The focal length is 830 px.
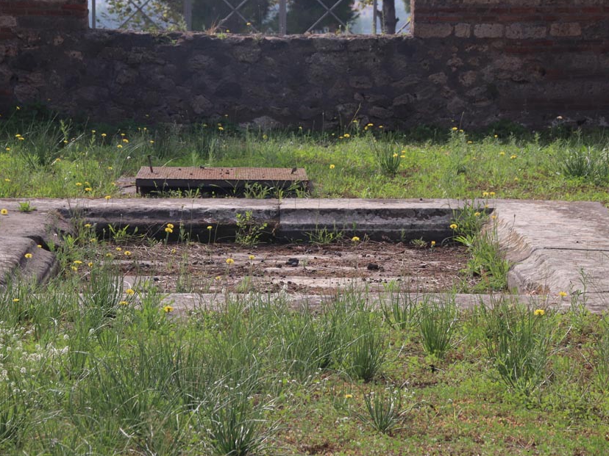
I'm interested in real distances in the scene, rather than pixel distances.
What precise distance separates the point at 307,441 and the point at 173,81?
678cm

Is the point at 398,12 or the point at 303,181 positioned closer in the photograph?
the point at 303,181

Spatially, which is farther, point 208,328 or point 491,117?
point 491,117

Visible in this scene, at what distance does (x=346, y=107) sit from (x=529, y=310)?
19.5ft

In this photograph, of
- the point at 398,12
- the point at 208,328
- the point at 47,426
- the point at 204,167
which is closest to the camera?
the point at 47,426

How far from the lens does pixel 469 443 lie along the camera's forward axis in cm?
248

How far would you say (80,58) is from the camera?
339 inches

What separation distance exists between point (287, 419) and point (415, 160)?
16.3 ft

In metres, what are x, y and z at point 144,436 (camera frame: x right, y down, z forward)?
(-0.45, 0.58, 2.31)

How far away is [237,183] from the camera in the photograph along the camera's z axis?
19.5ft

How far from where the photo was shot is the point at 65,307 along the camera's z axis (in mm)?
3365

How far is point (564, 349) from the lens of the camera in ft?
10.1

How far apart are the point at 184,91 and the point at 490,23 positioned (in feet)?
10.8

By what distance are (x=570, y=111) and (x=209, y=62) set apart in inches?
152

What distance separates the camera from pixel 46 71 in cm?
859

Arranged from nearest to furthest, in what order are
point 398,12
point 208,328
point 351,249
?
point 208,328
point 351,249
point 398,12

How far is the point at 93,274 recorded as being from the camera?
3450 mm

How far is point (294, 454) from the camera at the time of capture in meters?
2.38

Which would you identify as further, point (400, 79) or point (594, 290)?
point (400, 79)

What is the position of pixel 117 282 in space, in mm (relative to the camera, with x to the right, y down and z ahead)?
(-794, 231, 3504)

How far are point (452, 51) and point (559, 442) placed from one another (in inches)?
266

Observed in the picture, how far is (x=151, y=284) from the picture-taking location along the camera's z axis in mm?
3648

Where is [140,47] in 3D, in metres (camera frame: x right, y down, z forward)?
(-1.72, -1.90, 8.67)
